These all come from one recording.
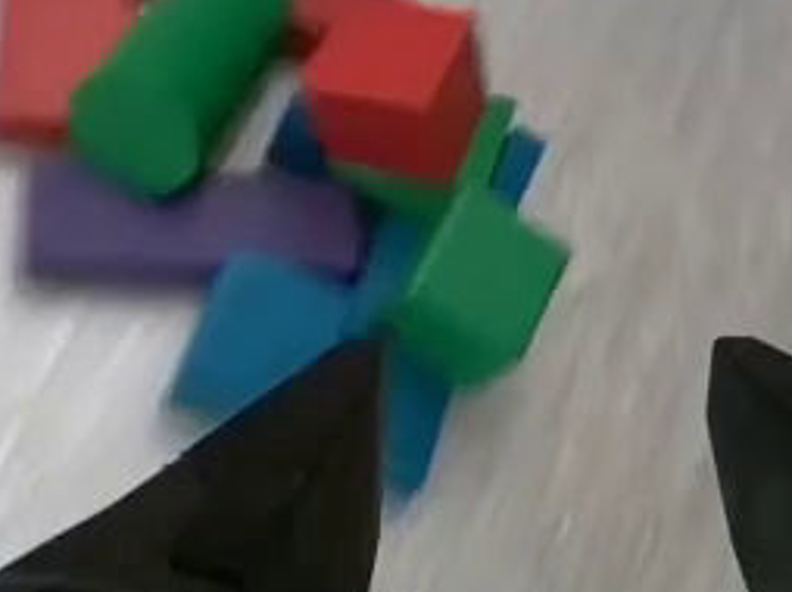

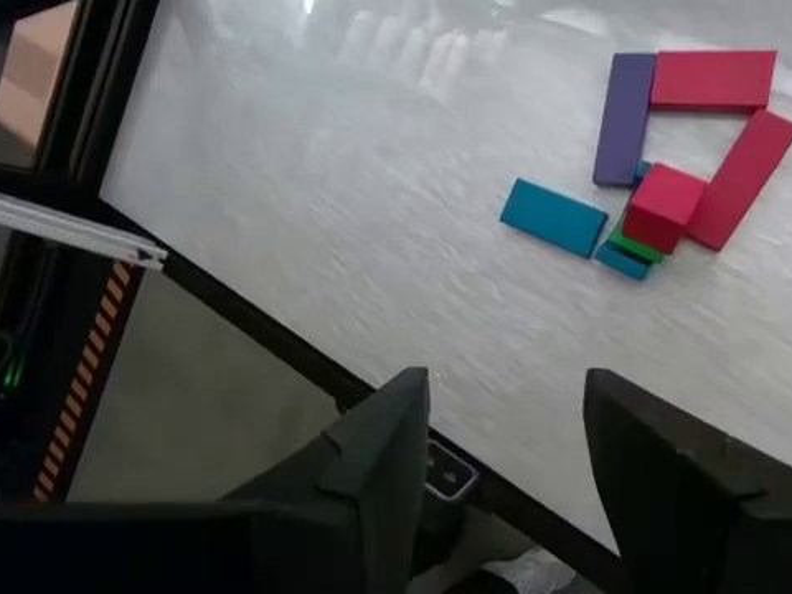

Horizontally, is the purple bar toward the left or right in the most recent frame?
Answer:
Right
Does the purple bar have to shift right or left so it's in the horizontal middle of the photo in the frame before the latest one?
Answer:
Right
